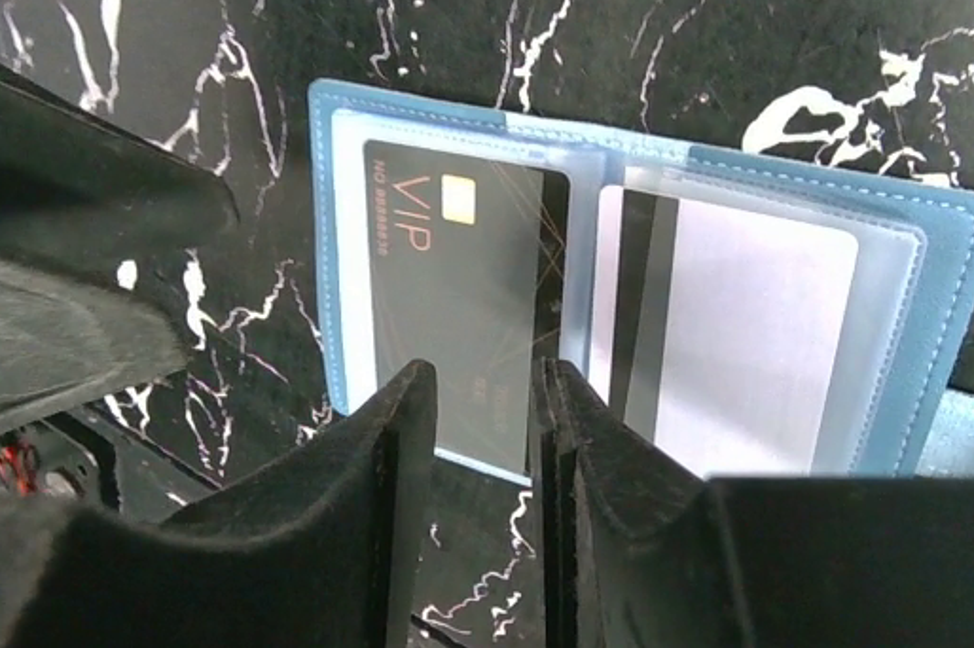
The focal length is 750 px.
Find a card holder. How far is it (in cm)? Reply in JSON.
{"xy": [893, 251], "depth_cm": 14.3}
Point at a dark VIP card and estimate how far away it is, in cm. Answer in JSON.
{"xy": [468, 232], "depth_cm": 18.0}
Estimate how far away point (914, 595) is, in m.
0.031
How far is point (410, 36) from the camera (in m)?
0.176
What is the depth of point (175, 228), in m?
0.181
